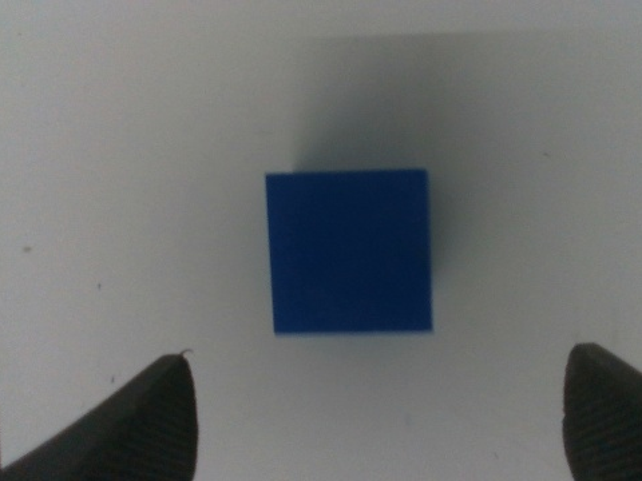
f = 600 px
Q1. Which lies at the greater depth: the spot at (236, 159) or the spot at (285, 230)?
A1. The spot at (236, 159).

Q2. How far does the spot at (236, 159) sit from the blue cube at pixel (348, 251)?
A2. ~8 centimeters.

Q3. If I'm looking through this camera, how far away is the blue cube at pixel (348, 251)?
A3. ~19 centimeters.

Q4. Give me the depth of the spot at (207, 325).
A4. ~25 centimeters.

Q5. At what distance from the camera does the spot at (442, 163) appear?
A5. ~23 centimeters.

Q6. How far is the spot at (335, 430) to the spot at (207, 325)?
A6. ~7 centimeters.

